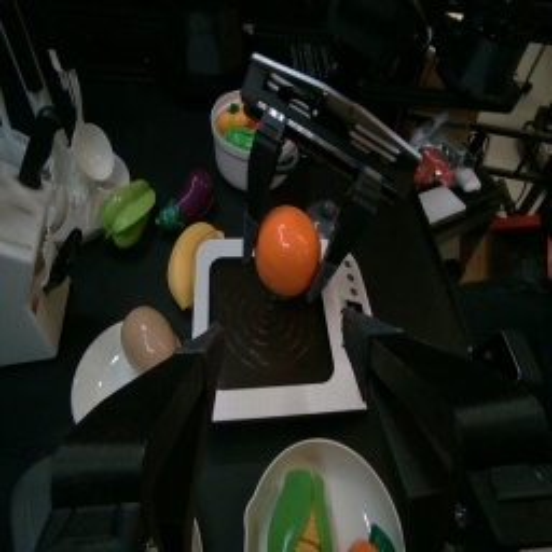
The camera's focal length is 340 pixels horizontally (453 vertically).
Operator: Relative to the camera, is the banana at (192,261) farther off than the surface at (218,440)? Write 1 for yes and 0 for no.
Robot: 1
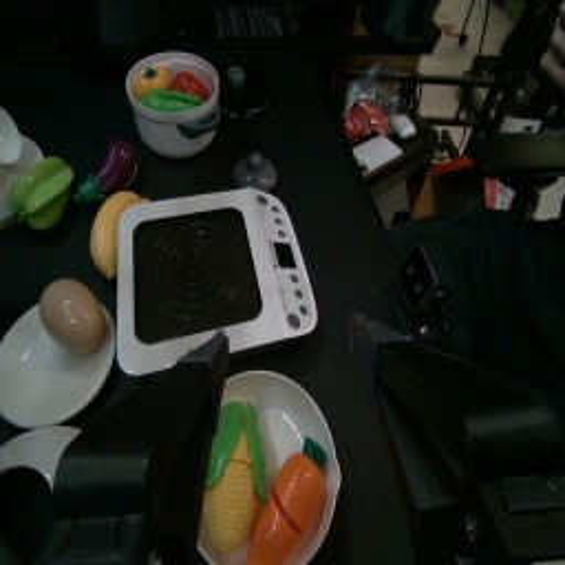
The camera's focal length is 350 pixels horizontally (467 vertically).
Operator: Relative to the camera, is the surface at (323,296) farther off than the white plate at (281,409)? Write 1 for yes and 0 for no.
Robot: 1
